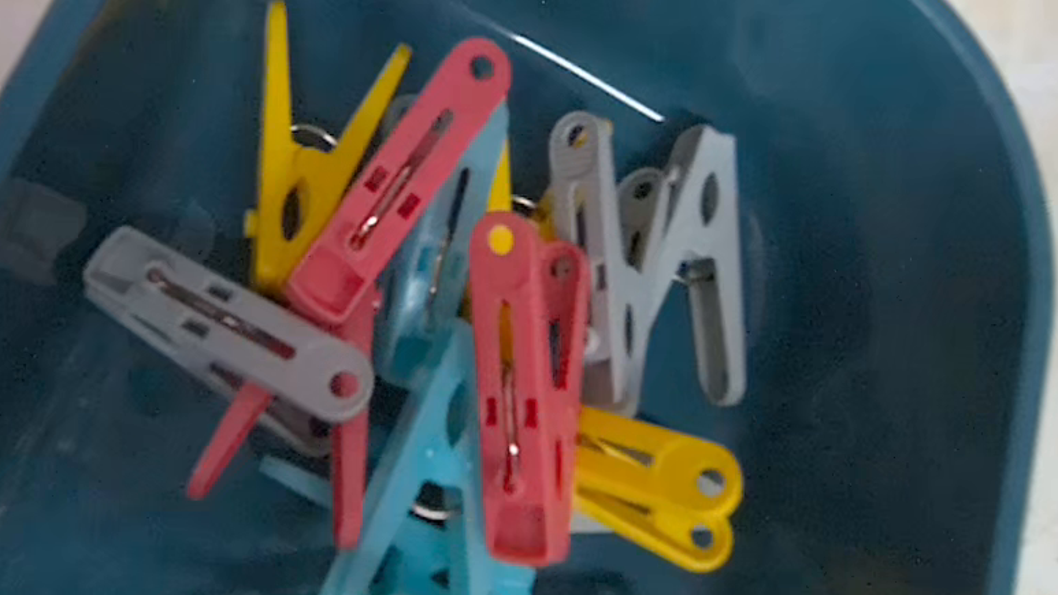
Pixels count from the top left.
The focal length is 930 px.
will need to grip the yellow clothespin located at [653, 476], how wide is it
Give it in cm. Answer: about 2.6 cm
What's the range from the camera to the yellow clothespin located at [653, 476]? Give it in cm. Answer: about 16.1 cm
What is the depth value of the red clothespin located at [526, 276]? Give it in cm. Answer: about 15.7 cm
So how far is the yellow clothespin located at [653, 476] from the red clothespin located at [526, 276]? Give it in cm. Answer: about 4.0 cm
